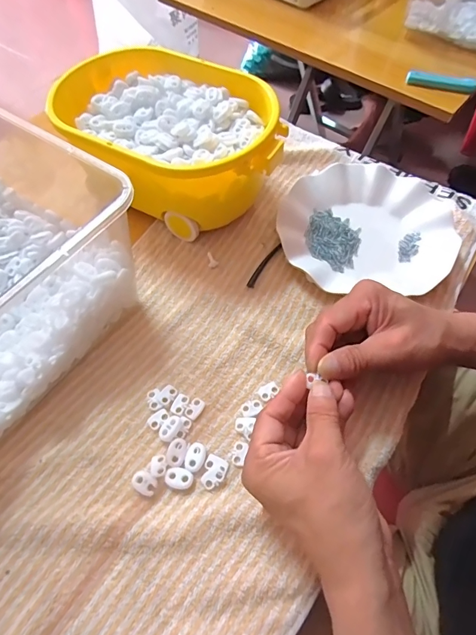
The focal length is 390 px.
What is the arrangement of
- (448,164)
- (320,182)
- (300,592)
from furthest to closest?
(448,164) > (320,182) > (300,592)

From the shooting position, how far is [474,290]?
1002mm

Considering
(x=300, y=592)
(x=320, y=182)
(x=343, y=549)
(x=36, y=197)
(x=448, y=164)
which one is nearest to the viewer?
(x=343, y=549)

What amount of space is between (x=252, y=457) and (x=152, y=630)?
0.135 metres

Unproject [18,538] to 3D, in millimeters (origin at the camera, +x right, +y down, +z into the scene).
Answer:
(-164, 165, 288)

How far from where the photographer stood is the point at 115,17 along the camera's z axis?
1.171 meters

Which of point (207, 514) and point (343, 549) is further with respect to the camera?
point (207, 514)

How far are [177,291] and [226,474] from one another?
0.598 feet

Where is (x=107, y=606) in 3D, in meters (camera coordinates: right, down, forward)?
(-0.091, 0.201, 0.269)

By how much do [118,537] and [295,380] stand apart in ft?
0.572

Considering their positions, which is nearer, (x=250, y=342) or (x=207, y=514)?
(x=207, y=514)

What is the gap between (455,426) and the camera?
0.390m

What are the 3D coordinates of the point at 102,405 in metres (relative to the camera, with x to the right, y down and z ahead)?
(-0.119, 0.078, 0.340)

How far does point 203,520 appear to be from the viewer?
0.288 m

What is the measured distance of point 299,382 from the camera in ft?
0.944

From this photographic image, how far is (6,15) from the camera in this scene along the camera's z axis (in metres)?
1.756

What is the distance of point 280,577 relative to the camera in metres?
0.273

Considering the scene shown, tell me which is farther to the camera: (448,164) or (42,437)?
(448,164)

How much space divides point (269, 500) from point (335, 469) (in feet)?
0.164

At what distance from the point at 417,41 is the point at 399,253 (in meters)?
0.484

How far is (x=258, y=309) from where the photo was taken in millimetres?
382

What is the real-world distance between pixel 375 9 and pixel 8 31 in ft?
5.696

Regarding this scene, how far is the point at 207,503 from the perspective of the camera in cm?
29.7
